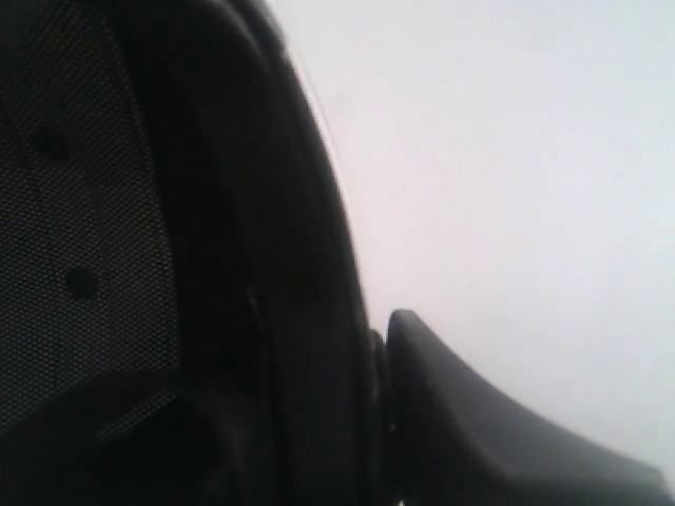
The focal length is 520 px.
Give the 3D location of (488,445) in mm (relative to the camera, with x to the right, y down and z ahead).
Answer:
(19, 26, 64)

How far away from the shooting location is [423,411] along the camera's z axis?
0.082m

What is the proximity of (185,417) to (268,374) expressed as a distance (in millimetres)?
28

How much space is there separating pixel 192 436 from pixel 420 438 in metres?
0.037

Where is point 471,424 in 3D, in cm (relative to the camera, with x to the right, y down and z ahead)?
(1.8, 2.6, 7.1)

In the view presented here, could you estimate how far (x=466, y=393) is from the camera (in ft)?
0.266

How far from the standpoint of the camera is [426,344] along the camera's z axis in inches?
3.91

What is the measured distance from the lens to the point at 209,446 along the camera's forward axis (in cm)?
6.2

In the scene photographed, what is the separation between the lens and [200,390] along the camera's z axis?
7.8cm

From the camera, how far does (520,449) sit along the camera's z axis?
0.063 metres

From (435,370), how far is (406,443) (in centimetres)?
1.6

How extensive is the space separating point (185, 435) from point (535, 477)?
41 millimetres

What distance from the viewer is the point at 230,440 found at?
6.6 cm

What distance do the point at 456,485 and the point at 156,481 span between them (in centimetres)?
3.4

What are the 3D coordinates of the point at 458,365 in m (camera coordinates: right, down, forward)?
(0.021, 0.024, 0.091)

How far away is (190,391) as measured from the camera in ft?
0.259

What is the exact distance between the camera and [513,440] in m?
0.066
